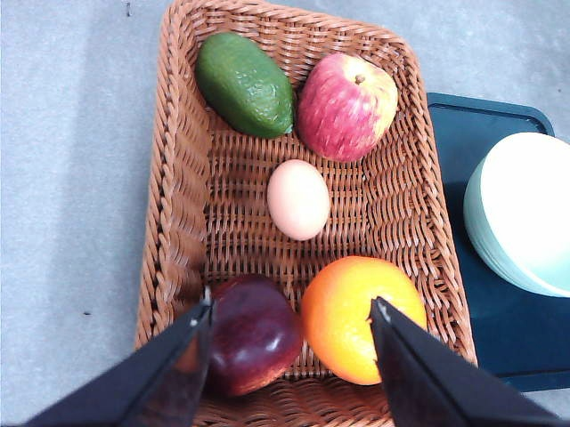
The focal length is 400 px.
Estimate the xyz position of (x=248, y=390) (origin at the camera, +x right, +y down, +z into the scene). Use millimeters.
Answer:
(-26, 96, 220)

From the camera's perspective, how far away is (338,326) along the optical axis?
0.234 metres

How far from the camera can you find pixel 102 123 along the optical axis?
306 mm

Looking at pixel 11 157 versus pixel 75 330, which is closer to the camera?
pixel 75 330

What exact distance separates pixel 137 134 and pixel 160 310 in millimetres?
157

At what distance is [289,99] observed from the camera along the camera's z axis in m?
0.295

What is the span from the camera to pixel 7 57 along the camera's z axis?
304mm

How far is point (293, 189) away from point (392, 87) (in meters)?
0.104

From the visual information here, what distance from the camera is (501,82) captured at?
1.475 feet

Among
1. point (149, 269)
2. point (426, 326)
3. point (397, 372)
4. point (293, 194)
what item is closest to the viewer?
point (397, 372)

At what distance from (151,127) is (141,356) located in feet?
0.845

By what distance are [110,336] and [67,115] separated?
16.5cm

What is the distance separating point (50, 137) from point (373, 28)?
26.0 cm

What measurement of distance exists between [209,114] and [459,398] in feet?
0.930

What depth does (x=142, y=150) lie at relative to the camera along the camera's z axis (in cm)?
30.7

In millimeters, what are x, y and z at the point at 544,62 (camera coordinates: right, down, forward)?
(296, -180, 484)

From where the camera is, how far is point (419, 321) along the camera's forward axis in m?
0.245

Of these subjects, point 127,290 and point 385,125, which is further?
point 385,125

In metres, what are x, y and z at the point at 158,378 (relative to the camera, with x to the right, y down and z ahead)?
(-0.028, 0.034, 0.083)

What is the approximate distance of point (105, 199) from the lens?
0.943ft

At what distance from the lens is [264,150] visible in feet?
1.064

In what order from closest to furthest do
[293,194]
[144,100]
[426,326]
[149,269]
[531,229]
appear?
[149,269] → [426,326] → [293,194] → [144,100] → [531,229]

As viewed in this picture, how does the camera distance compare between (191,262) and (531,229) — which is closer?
(191,262)
